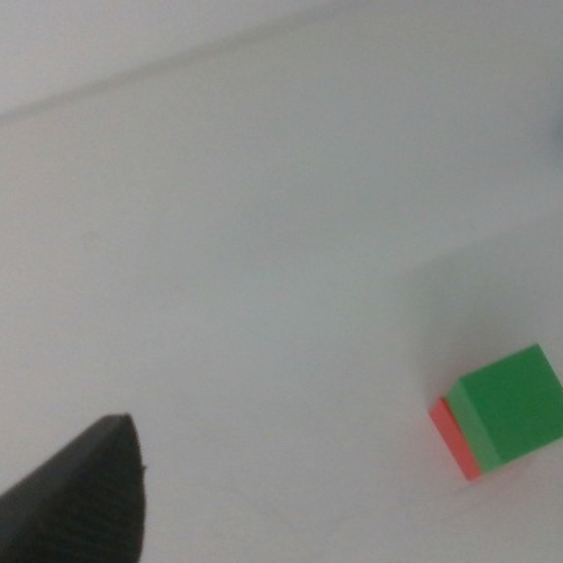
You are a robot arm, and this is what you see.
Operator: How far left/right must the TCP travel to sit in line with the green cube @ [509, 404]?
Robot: Right: 3.3 inches.
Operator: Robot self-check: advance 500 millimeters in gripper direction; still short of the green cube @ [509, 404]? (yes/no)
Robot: No.
